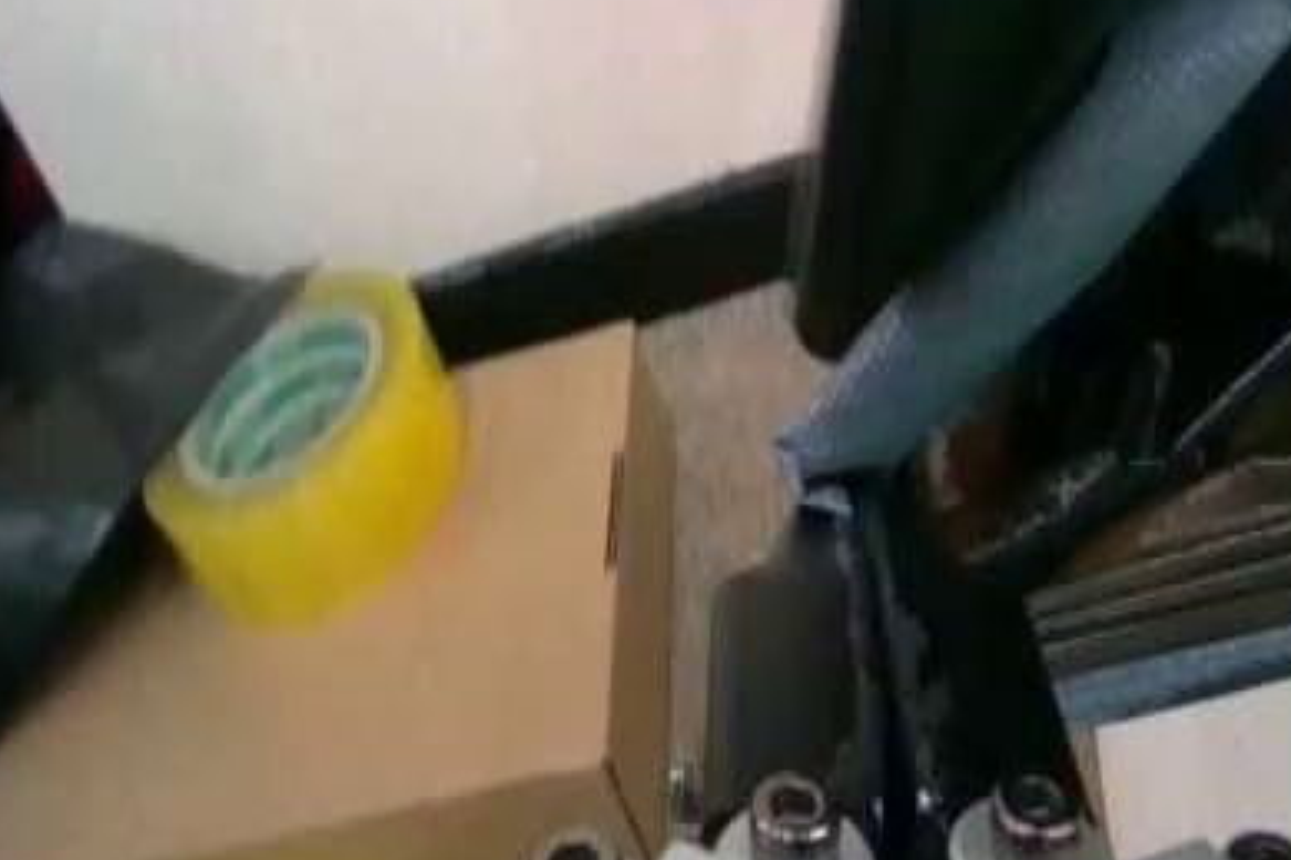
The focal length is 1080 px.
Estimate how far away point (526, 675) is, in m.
0.372
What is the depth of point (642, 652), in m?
0.389
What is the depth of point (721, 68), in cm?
50.3
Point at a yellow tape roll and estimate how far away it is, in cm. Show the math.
Position in the image: (310, 473)
Edges: (229, 369), (416, 539)
Apparent size = √((416 − 229)² + (539 − 369)²) = 253 px
Physical size ≈ 10.3 cm
Distance = focal length × physical size / apparent size = 1080 × 10.3 / 253 = 44.0 cm
